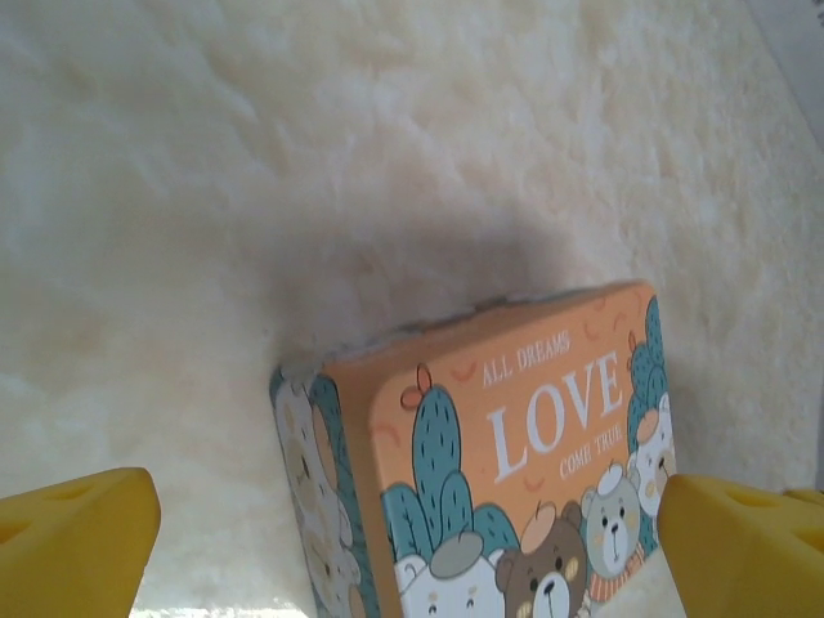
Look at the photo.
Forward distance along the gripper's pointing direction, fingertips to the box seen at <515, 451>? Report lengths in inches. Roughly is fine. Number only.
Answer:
3
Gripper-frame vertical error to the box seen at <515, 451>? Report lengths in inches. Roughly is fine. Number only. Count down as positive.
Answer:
2
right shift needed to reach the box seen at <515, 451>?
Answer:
yes
